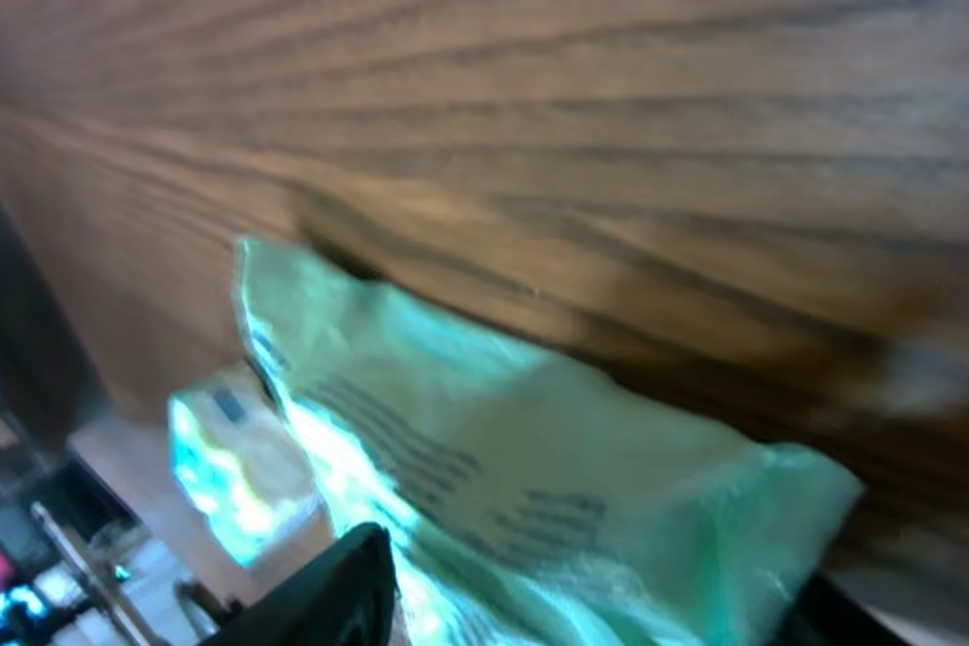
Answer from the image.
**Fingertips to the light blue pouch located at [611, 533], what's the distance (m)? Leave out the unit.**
0.020

